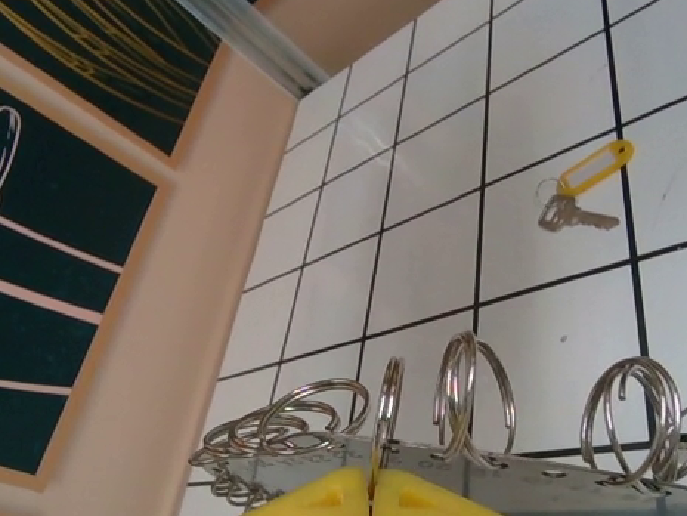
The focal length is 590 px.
Is the spot at column 563, row 179 further away from the camera than the spot at column 293, row 228? Answer: No
Is the spot at column 27, row 77 further away from the camera than the spot at column 93, row 509? Answer: Yes
Is the spot at column 279, row 89 further away from the camera than the spot at column 166, row 441? Answer: Yes
How far is it from the spot at column 27, row 77 over to the spot at column 563, row 179? Answer: 51 centimetres
What's the camera's distance to the spot at column 644, row 117? Answer: 35 centimetres
